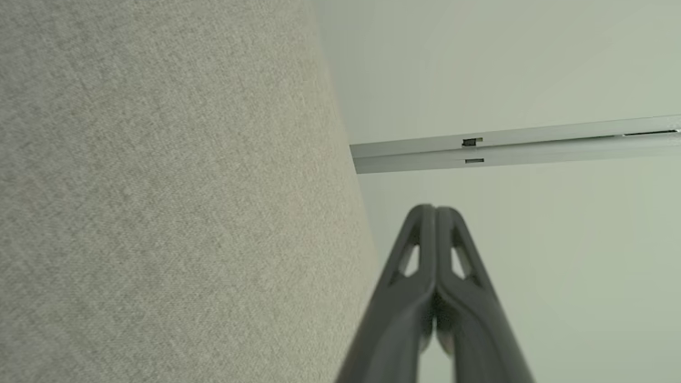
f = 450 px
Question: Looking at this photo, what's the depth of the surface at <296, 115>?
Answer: It's about 29.2 cm away.

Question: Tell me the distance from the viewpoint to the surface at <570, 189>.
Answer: Estimated at 75.9 cm.

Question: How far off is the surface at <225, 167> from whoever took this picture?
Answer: Depth: 22.3 cm.

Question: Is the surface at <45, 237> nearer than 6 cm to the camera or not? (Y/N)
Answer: N

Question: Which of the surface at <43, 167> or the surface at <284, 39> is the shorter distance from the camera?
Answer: The surface at <43, 167>, by the look of it.

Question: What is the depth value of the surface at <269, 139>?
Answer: Maybe 26.1 cm.

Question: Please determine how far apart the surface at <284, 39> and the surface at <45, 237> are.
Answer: Close to 18.4 cm.

